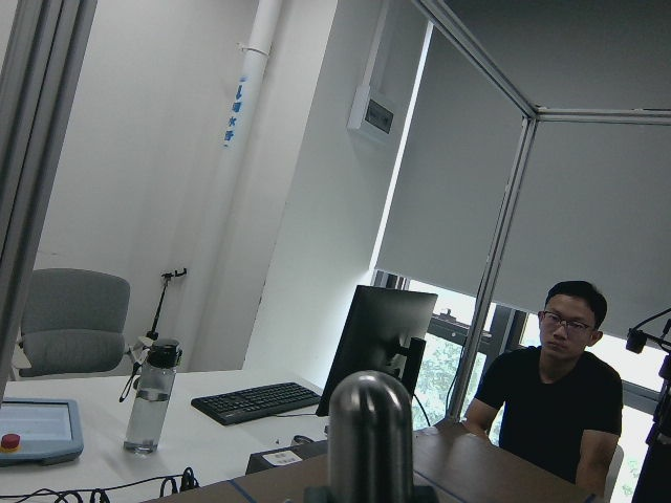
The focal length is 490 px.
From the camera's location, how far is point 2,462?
0.831m

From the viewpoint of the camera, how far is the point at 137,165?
8.331ft

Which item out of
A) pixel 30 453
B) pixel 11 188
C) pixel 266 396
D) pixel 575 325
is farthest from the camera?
pixel 575 325

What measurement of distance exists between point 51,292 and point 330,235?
4.523 feet

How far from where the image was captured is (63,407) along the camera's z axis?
1050 millimetres

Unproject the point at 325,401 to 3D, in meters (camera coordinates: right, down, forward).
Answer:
(-0.024, 0.335, 1.109)

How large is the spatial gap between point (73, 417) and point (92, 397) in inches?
7.49

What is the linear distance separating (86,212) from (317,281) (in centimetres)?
122.1

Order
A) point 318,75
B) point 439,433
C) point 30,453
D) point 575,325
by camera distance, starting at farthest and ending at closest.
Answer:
point 318,75 → point 575,325 → point 439,433 → point 30,453

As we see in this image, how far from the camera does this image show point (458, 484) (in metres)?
1.025

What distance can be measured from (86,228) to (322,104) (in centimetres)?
132.9

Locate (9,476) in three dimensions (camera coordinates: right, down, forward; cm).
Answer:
(-55.1, 37.6, 81.8)

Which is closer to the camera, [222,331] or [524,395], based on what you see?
[524,395]

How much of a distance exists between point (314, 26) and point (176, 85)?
2.598ft

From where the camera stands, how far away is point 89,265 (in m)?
2.471

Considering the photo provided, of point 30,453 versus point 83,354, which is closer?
point 30,453

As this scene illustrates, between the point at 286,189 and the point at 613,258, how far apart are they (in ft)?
5.325

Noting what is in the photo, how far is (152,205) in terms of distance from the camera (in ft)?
8.687

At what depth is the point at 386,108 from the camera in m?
2.804

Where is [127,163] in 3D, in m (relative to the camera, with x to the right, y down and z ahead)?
(-1.068, -0.463, 2.497)

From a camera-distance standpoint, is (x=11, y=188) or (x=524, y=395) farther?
(x=524, y=395)

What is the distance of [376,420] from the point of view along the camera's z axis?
12.9cm

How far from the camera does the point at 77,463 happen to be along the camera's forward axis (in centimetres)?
91.0
